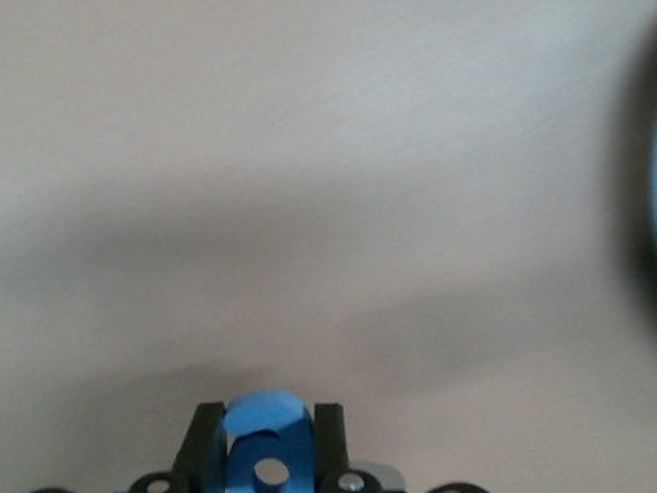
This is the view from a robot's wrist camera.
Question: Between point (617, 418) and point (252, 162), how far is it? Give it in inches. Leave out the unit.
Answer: 6.5

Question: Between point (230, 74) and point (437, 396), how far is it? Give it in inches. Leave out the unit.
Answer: 5.5

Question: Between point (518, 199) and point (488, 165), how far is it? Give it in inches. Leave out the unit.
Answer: 0.7

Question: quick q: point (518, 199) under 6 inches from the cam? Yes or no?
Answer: no

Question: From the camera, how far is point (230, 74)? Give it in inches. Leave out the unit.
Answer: 8.2

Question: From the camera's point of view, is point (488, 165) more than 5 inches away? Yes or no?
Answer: yes

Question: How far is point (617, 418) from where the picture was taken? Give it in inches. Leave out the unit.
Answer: 9.0

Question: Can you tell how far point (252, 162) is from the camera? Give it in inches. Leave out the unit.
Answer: 8.3

